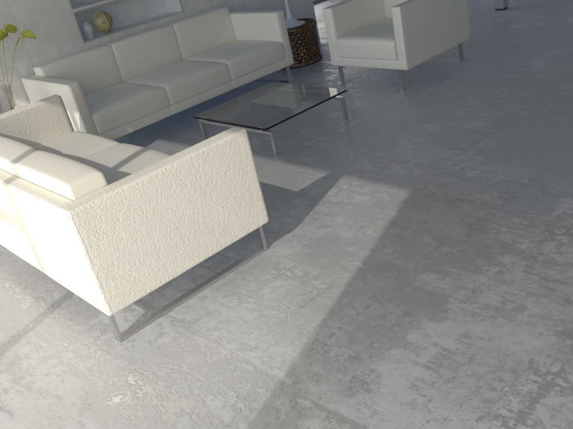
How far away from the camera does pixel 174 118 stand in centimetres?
519

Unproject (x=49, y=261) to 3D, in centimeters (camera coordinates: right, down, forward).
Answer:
(-96, 19, 267)

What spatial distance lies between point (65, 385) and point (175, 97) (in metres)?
2.73

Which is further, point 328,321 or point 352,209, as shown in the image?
point 352,209

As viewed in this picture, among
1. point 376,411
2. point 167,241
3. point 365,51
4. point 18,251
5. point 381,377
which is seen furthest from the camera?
point 365,51

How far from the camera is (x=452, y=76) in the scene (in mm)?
4681

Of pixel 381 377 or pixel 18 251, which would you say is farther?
pixel 18 251

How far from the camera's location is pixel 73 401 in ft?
7.43

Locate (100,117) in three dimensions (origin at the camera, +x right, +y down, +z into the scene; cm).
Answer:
(-123, -64, 433)

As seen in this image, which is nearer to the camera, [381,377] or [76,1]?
[381,377]

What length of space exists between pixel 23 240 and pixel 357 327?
152 centimetres

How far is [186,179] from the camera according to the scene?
251 cm

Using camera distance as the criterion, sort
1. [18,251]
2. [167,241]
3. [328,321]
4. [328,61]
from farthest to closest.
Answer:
[328,61] > [18,251] > [167,241] > [328,321]

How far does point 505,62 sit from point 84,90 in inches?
123

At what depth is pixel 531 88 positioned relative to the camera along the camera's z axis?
412 centimetres

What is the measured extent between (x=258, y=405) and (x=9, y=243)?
1.64m

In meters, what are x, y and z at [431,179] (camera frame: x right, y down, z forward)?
(0.73, -0.17, 3.22)

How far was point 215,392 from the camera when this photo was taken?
2.14m

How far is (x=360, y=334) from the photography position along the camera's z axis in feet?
7.37

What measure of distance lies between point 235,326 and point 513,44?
378 cm

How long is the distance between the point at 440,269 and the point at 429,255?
12 cm

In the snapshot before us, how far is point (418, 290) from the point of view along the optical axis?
241 centimetres

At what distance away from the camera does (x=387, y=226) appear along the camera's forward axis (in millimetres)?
2894
